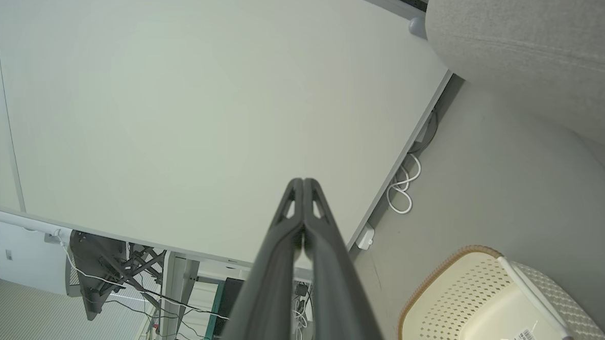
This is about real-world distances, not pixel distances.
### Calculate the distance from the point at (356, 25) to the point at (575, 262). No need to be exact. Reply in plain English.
The distance of the point at (356, 25) from the point at (575, 262) is about 0.65 m.

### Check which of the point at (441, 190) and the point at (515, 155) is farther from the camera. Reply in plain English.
When the point at (441, 190) and the point at (515, 155) are compared by camera distance, the farther is the point at (441, 190).

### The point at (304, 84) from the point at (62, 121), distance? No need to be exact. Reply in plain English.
Between the point at (304, 84) and the point at (62, 121), the distance is 0.69 m.

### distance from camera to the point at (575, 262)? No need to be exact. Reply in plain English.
The distance from the camera to the point at (575, 262) comes out to 0.37 m.

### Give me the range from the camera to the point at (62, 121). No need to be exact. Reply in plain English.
The distance between the lens and the point at (62, 121) is 0.68 m.

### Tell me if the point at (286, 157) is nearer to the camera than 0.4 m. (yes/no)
No.

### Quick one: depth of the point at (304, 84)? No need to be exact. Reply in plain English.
In camera coordinates, the point at (304, 84) has a depth of 0.68 m.

